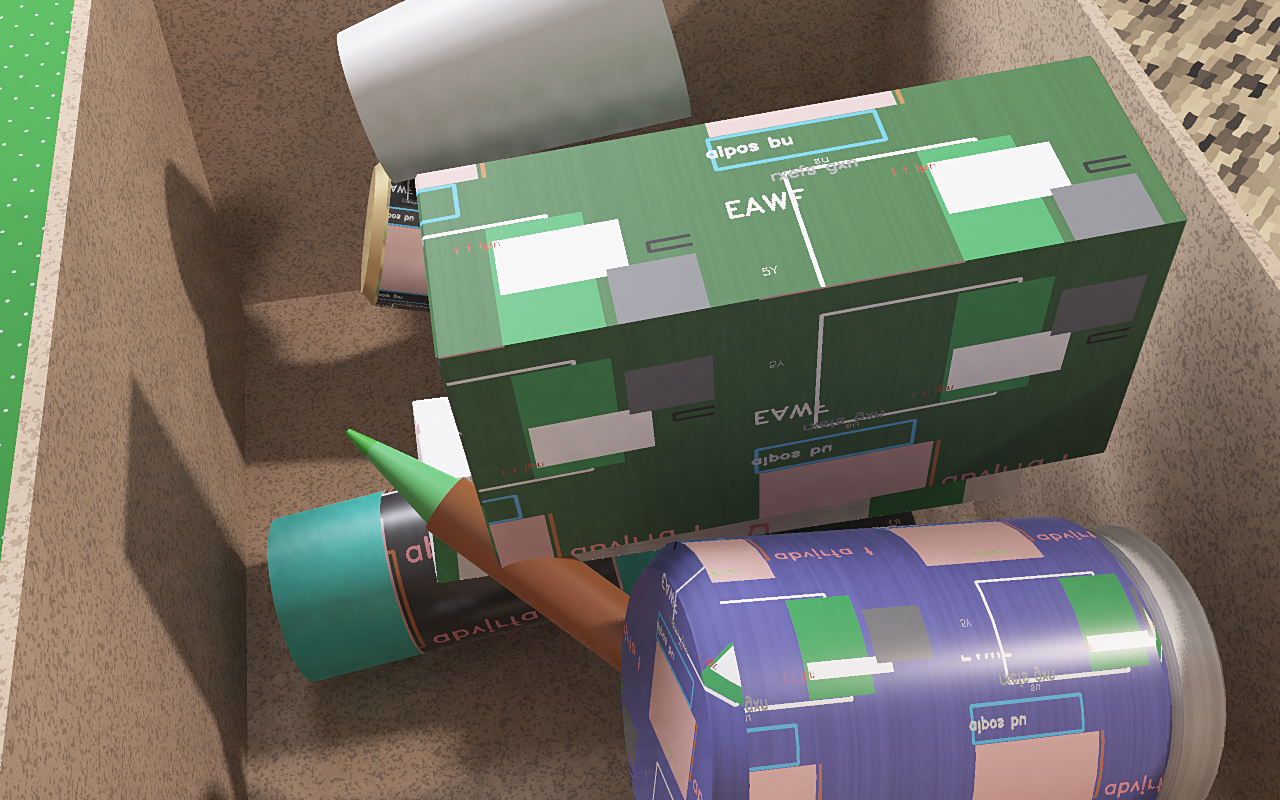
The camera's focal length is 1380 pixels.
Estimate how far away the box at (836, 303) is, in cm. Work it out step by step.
Physical span: about 17.2 cm
Endpoints: (440, 374), (1178, 243)
Span in pixels = sqrt((1178 - 440)^2 + (374 - 243)^2) = 750 px
Depth = focal length * physical span / span in pixels = 1380 * 17.2 / 750 = 31.6 cm
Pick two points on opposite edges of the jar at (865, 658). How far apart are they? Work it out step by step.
Physical span: about 14.2 cm
Endpoints: (621, 658), (1219, 658)
Span in pixels = 1219 - 621 = 598 px
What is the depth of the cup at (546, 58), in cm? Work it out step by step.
Physical span: about 10.1 cm
Endpoints: (354, 102), (670, 31)
Span in pixels = sqrt((670 - 354)^2 + (102 - 31)^2) = 324 px
Depth = focal length * physical span / span in pixels = 1380 * 10.1 / 324 = 43.0 cm
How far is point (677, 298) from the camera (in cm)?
30.9
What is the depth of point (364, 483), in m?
0.566
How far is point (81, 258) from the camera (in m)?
0.359
